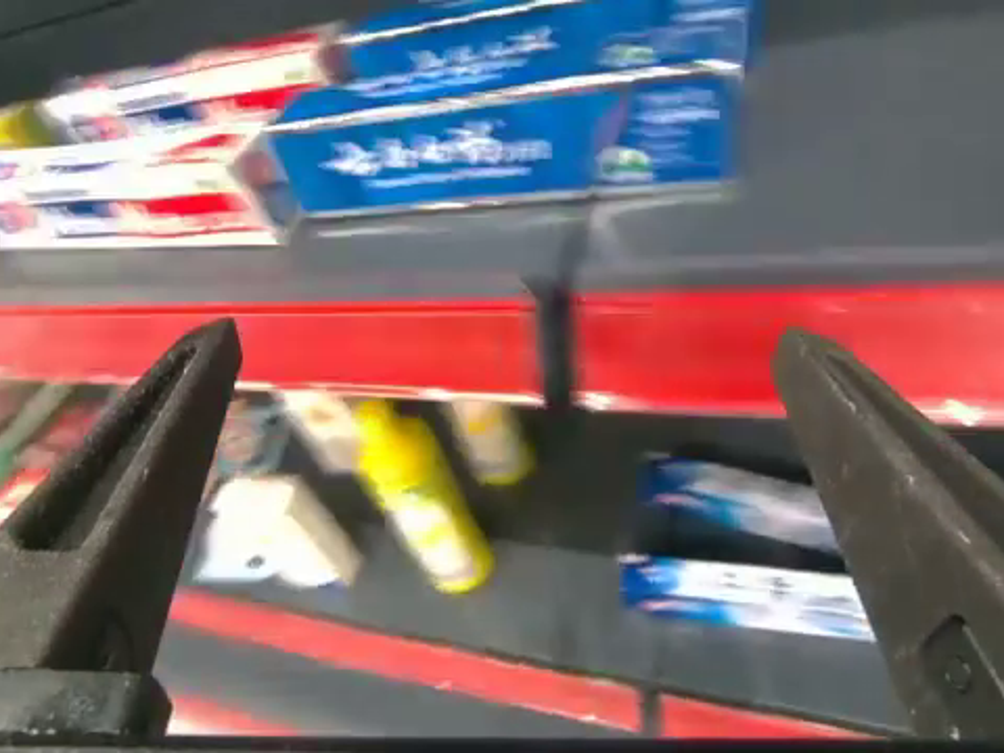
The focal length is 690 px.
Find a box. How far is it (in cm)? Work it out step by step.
Location: (170, 189)
Edges: (119, 144), (123, 246)
Size in the image = sqrt((123 - 119)^2 + (246 - 144)^2) = 102 px
True size ≈ 4.9 cm
Depth = focal length * true size / size in the image = 690 * 4.9 / 102 = 33.1 cm
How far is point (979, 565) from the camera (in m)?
0.077
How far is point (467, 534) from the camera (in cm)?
60.6
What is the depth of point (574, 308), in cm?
23.5
